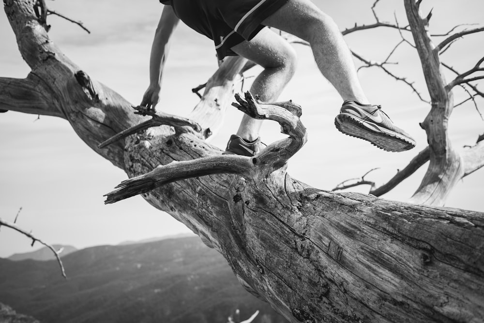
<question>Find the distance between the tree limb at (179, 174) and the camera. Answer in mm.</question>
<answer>Approx. 1612mm.</answer>
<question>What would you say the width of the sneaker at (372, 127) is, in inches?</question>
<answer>Approx. 4.8in.</answer>
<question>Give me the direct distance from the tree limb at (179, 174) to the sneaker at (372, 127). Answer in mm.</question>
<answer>Approx. 675mm.</answer>
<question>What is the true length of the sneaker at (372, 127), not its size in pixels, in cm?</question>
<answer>Approx. 27.9cm.</answer>
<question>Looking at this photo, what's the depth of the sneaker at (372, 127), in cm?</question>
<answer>Approx. 156.0cm.</answer>
